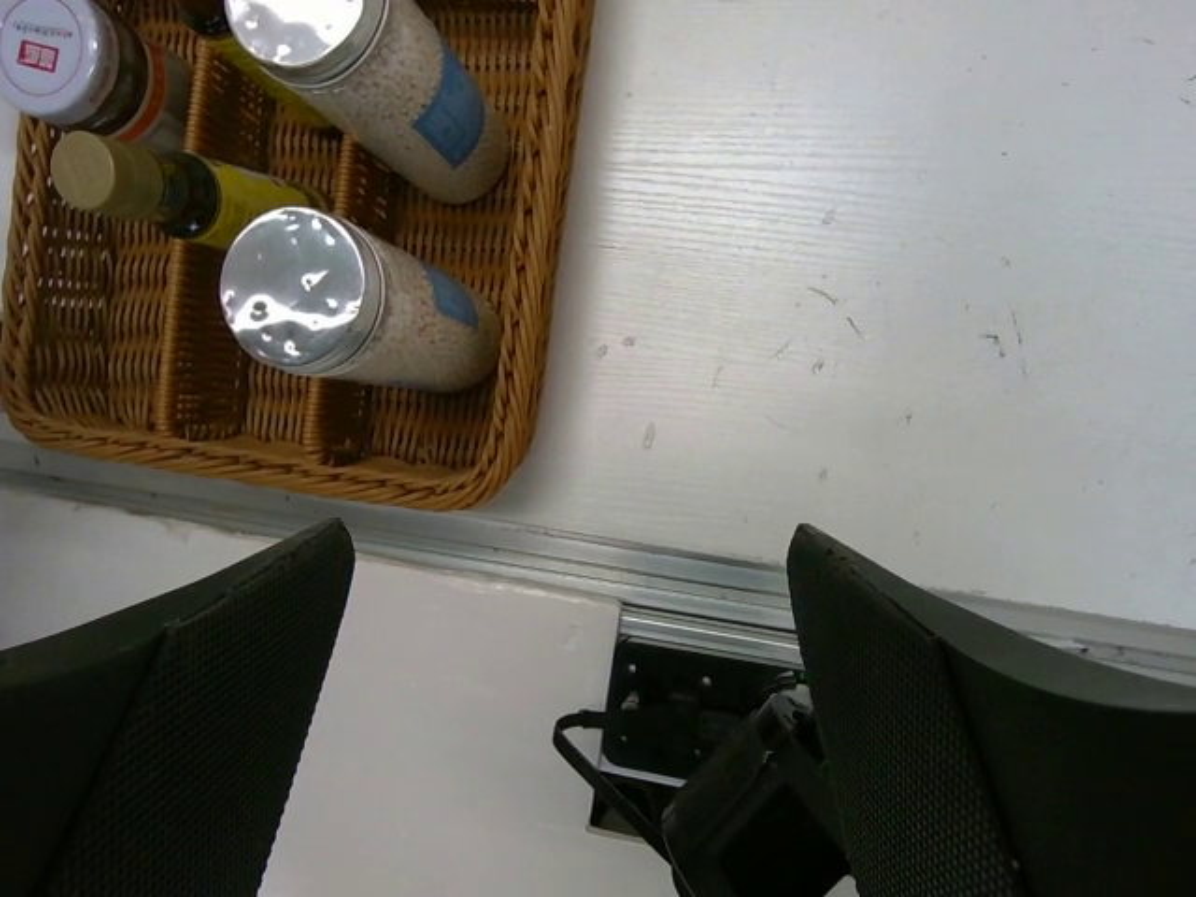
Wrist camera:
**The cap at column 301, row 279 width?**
5.7cm

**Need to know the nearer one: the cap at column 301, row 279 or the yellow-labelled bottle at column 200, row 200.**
The cap

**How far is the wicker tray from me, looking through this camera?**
43.8cm

